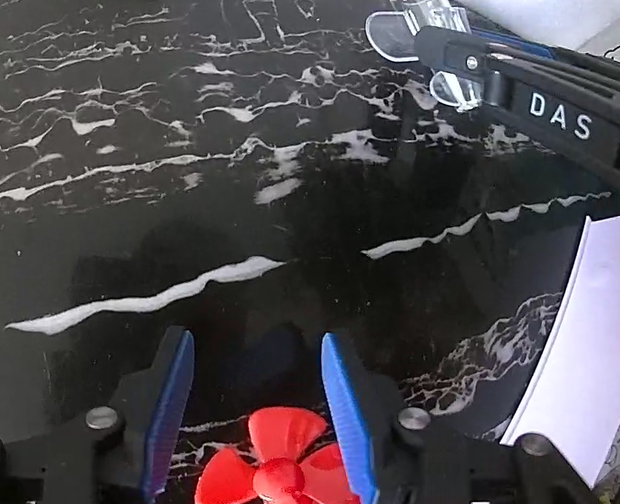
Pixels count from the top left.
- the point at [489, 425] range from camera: 178 mm.
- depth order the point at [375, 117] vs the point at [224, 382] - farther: The point at [375, 117].
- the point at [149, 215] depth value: 136 mm.
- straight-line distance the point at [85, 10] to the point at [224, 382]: 154 mm.
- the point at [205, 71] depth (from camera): 147 mm.
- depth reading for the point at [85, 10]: 130 mm.
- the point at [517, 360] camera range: 188 mm.
